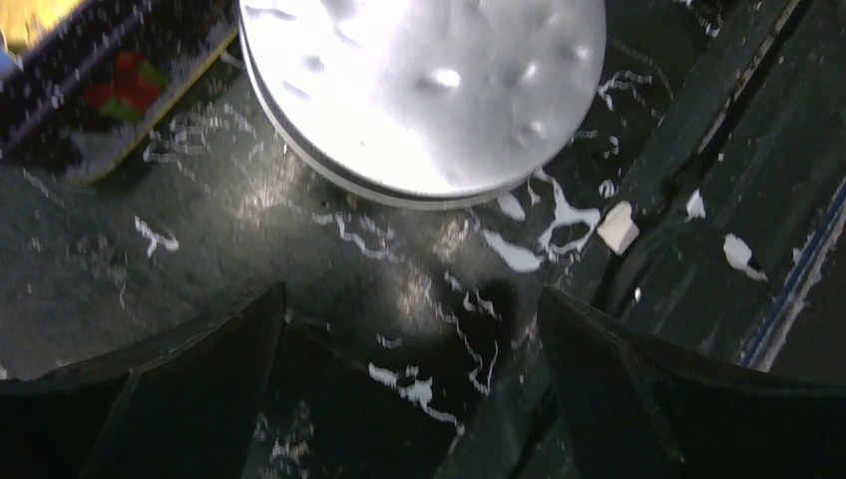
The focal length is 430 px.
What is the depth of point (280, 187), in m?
0.152
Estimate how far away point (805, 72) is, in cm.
19.4
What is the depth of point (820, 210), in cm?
19.5
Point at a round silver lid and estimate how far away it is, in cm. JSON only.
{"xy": [436, 90], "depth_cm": 9.2}
